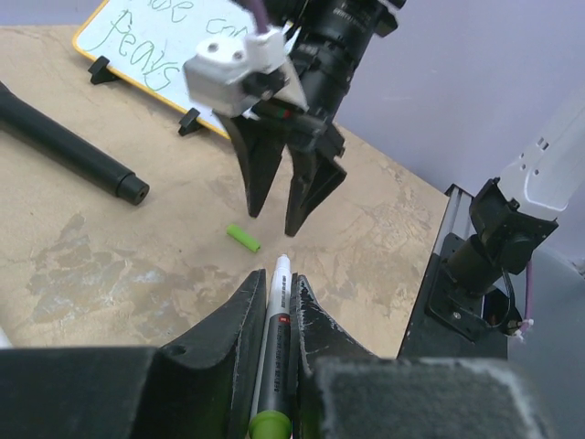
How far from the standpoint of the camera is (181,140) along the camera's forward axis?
19.29 inches

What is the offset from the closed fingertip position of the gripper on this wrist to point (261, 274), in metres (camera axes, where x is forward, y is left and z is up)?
(-0.013, 0.006, 0.005)

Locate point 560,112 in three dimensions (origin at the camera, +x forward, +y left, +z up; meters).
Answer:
(0.354, -0.263, 0.110)

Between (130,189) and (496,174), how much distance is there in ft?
2.138

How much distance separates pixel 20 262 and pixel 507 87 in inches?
28.77

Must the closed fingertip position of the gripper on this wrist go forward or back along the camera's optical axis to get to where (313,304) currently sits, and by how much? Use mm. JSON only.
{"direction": "back", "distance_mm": 43}

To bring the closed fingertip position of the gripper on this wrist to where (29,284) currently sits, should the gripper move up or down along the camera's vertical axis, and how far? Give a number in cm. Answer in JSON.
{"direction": "down", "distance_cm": 2.5}

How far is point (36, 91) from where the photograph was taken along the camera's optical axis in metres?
0.442

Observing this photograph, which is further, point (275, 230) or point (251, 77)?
point (275, 230)

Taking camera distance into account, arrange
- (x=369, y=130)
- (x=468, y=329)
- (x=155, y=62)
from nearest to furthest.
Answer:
(x=468, y=329) < (x=155, y=62) < (x=369, y=130)

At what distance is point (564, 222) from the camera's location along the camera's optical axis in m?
0.670

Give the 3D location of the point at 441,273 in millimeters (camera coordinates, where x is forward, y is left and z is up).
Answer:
(488, -196, -71)

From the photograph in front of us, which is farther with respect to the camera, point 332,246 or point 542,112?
point 542,112

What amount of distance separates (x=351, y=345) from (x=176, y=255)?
1.007 ft

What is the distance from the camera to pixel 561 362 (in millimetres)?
458

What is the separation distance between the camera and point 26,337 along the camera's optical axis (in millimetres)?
253

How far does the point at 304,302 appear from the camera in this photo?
0.347ft

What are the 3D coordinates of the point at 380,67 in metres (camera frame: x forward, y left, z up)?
(0.692, -0.161, 0.303)

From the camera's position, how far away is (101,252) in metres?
0.323

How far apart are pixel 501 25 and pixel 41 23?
0.753m

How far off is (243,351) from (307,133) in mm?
196

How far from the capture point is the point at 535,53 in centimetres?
57.9

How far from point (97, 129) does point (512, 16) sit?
0.648 meters

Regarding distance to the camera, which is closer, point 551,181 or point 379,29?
point 379,29

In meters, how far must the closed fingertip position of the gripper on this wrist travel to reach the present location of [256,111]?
0.175

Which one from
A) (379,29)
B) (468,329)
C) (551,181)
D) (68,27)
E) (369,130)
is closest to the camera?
(379,29)

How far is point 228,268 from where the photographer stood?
36.8 centimetres
